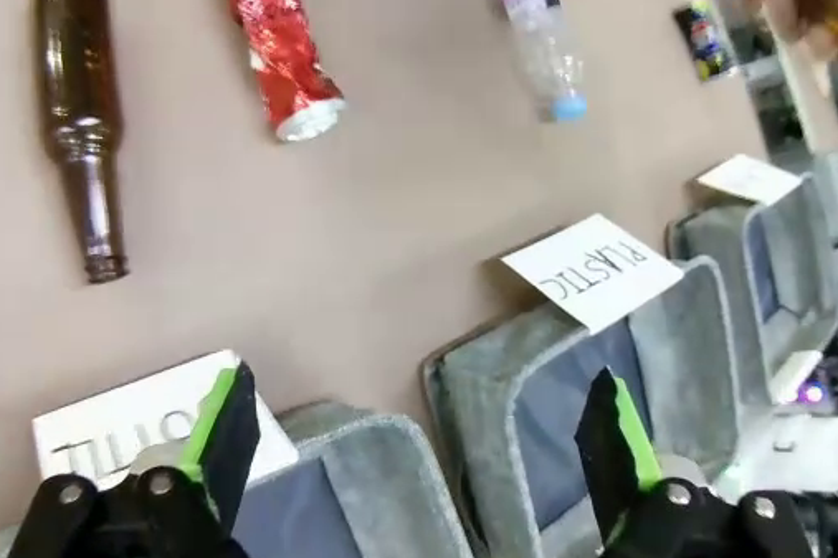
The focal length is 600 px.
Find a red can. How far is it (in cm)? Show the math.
Location: (281, 45)
Edges: (250, 55), (310, 35)
Apparent span = √((310 - 250)² + (55 - 35)²) = 63 px
True span ≈ 4.4 cm
Depth = focal length × true span / apparent span = 600 × 4.4 / 63 = 41.9 cm
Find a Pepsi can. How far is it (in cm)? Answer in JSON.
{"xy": [706, 38], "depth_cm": 73.4}
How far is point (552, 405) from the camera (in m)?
0.490
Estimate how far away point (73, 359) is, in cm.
32.9
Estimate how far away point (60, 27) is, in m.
0.316
